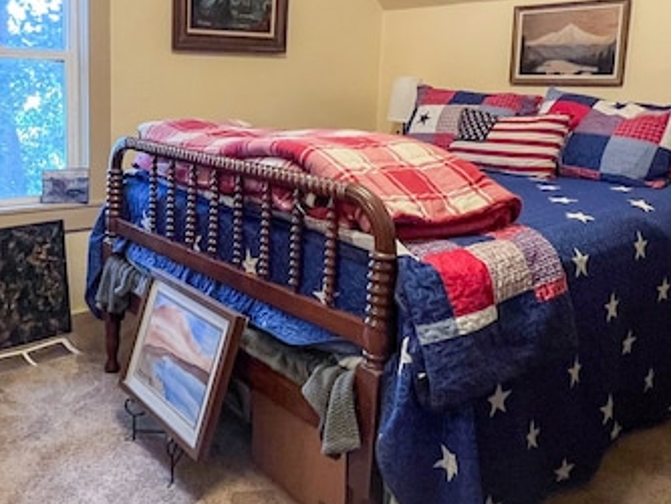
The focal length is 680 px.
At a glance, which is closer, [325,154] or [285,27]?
[325,154]

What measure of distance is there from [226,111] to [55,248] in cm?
111

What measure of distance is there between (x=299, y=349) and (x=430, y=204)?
47 cm

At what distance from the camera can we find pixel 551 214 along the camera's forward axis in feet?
6.90

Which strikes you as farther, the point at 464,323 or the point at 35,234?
the point at 35,234

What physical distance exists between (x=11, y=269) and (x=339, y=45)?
2.16 meters

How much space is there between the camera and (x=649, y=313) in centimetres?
225

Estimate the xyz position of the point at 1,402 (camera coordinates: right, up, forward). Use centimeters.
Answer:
(-114, -52, 222)

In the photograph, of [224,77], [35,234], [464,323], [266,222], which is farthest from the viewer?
[224,77]

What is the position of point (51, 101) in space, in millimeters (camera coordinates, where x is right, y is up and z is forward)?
(-1239, 654, 2766)

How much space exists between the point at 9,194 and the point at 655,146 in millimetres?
2598

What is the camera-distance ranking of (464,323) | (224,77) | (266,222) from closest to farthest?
(464,323) < (266,222) < (224,77)

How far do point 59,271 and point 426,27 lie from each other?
240 centimetres

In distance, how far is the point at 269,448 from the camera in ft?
6.20

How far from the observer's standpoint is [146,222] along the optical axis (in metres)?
2.24

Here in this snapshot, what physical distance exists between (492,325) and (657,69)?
218 cm

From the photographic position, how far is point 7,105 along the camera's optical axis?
264 centimetres

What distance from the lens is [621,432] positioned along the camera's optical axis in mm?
2268

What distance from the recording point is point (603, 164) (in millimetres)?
2848

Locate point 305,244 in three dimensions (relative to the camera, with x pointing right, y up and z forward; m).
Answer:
(-0.08, 0.02, 1.67)

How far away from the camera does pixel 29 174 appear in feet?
9.09

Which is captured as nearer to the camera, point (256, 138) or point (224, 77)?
point (256, 138)

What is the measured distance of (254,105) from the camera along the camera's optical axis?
11.3 ft
